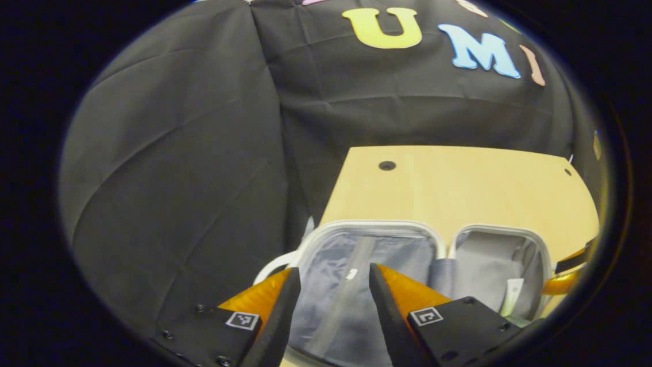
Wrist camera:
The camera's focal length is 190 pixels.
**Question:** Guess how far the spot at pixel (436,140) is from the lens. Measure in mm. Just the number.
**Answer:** 775

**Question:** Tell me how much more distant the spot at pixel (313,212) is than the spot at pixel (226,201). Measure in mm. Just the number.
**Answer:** 727

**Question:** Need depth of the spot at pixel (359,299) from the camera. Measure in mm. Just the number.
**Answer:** 225

